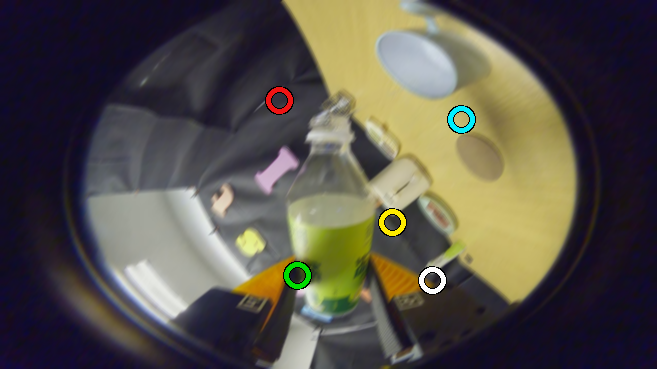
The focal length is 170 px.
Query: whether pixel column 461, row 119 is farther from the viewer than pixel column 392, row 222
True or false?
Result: False
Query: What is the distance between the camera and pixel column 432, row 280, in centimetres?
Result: 69.7
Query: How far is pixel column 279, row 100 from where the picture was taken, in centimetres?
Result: 87.1
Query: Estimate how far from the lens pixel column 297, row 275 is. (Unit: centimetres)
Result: 12.1
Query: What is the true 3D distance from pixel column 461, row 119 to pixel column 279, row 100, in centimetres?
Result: 100.9
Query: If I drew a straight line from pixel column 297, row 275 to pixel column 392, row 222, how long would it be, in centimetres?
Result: 74.5
